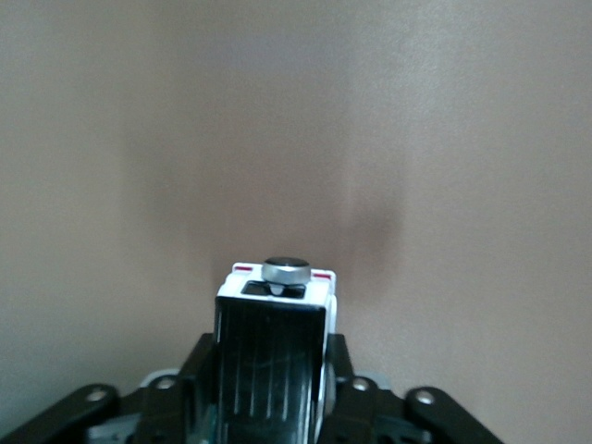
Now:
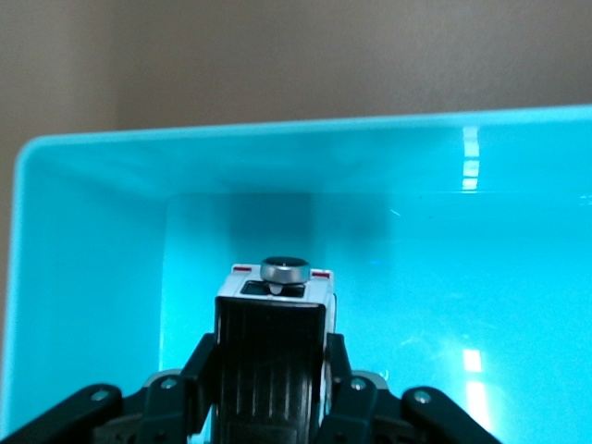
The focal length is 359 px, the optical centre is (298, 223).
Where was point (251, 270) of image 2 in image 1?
moved
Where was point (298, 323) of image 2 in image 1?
moved
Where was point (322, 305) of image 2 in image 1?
moved
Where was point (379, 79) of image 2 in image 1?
hidden
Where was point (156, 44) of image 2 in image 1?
out of view
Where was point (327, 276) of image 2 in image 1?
moved
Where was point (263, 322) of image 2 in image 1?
moved
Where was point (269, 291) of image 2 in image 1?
moved
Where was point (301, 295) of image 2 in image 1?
moved
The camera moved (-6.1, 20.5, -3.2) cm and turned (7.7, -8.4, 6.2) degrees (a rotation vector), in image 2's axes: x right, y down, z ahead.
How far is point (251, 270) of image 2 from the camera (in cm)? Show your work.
Same point in image 1: it moved, so can't triangulate
Estimated depth ≈ 16.6 cm
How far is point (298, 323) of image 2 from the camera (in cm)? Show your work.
Same point in image 1: it moved, so can't triangulate
Estimated depth ≈ 14.1 cm
